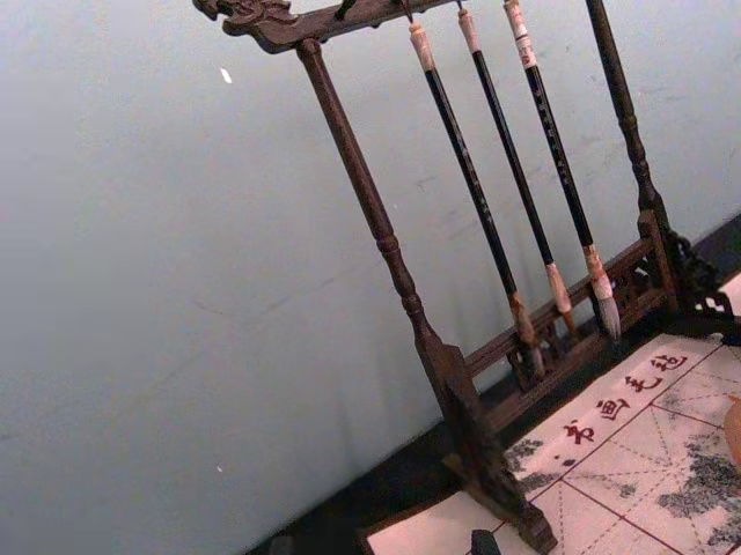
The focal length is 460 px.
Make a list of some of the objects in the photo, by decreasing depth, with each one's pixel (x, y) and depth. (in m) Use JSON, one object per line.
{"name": "wooden brush stand", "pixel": [661, 269], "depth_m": 0.333}
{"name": "black calligraphy brush", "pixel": [601, 285], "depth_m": 0.304}
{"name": "white calligraphy felt mat", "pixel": [640, 461], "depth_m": 0.238}

